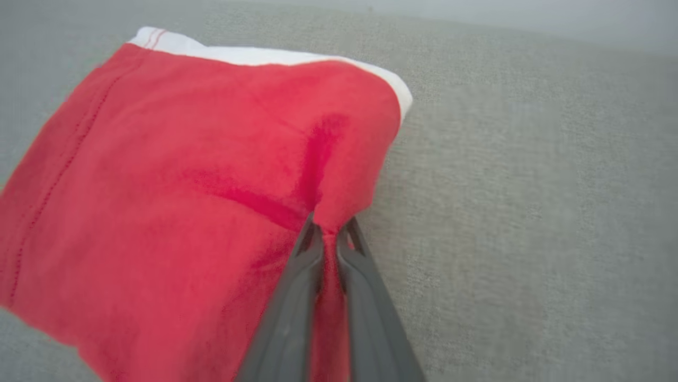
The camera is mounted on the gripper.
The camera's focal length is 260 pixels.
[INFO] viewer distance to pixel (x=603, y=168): 135 millimetres
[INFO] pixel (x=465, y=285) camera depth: 125 millimetres
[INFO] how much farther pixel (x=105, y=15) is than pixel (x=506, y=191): 93 millimetres
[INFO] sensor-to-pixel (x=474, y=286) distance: 124 millimetres
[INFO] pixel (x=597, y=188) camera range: 132 millimetres
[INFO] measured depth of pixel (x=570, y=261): 123 millimetres
